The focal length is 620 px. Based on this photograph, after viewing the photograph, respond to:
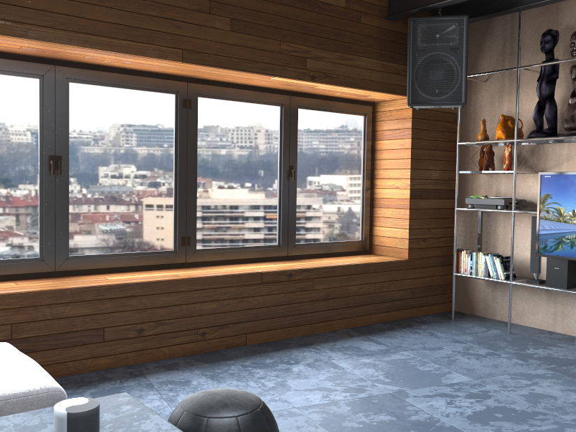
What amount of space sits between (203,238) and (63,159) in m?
1.21

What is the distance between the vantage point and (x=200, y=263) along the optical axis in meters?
4.74

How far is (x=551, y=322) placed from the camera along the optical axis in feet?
16.7

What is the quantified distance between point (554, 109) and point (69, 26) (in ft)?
11.8

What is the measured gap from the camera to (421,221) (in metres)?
5.56

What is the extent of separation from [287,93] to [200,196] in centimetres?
118

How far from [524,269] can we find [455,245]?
0.61 m

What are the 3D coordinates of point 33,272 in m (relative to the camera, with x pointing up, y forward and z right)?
(-0.37, 4.00, -1.64)

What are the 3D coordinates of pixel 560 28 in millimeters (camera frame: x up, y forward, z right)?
(1523, 5001, 2210)

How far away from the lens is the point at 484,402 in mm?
3370

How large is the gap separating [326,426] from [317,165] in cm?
282

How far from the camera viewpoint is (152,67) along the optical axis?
423 cm

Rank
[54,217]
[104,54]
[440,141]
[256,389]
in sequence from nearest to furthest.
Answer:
[256,389]
[104,54]
[54,217]
[440,141]

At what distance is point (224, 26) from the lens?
13.9 ft

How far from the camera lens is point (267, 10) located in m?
4.44

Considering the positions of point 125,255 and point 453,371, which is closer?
point 453,371

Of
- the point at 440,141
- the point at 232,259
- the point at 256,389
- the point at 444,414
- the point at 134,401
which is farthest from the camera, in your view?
the point at 440,141

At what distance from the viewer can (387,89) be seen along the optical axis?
5.22 m

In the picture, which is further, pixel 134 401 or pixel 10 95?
pixel 10 95

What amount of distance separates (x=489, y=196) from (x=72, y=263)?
359cm

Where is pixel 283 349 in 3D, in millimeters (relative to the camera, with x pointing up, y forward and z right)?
(-949, 4395, -30)

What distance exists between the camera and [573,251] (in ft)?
14.6

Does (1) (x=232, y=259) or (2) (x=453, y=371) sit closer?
(2) (x=453, y=371)
